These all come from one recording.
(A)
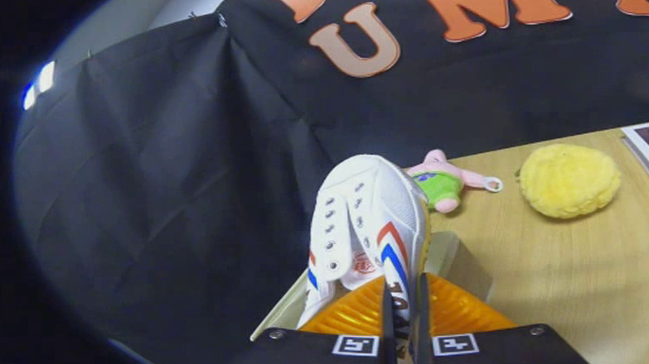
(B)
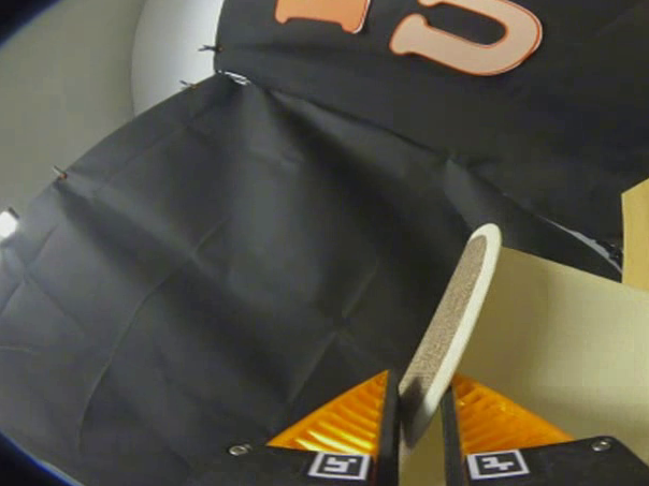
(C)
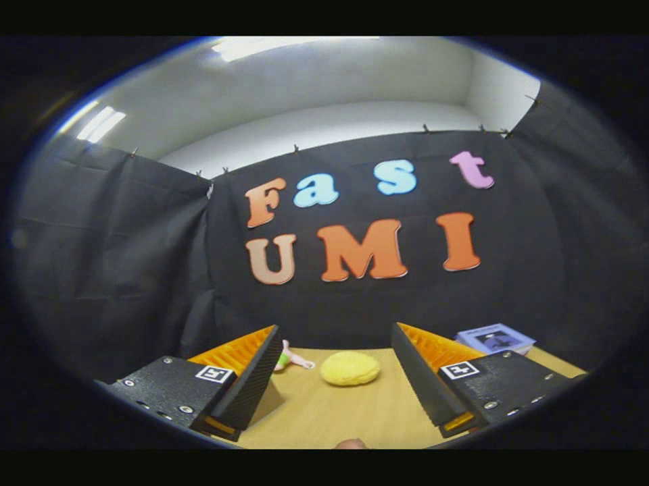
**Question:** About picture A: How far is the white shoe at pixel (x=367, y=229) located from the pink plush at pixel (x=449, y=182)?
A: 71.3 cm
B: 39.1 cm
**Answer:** B

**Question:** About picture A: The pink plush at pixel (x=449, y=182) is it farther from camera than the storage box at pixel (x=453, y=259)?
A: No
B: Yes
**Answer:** B

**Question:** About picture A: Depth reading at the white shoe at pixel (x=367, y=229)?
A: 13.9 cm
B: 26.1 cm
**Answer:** A

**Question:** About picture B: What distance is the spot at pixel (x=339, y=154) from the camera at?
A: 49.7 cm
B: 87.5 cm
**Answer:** B

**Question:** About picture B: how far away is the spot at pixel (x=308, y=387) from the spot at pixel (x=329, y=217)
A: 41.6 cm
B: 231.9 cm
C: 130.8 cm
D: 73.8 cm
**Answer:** A

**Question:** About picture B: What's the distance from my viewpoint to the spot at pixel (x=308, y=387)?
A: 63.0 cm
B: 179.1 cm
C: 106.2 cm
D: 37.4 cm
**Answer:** A

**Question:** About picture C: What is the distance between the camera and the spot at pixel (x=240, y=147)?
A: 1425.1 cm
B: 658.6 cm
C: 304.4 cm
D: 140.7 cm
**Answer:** D

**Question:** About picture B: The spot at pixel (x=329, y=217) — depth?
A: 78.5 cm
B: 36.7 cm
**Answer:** A

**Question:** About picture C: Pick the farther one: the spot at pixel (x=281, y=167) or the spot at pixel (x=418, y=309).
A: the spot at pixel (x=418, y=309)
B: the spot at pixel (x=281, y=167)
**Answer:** B

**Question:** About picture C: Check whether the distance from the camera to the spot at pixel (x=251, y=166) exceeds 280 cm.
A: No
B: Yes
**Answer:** A

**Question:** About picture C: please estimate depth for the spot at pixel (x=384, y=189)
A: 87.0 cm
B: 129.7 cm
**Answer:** A

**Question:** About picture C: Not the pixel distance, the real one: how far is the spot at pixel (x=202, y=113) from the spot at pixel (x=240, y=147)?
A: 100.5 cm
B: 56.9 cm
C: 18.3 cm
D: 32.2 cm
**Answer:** B

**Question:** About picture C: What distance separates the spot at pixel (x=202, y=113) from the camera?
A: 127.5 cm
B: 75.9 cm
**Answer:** A

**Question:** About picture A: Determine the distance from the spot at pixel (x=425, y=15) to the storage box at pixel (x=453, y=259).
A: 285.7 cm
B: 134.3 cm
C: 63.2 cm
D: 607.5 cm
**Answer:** C

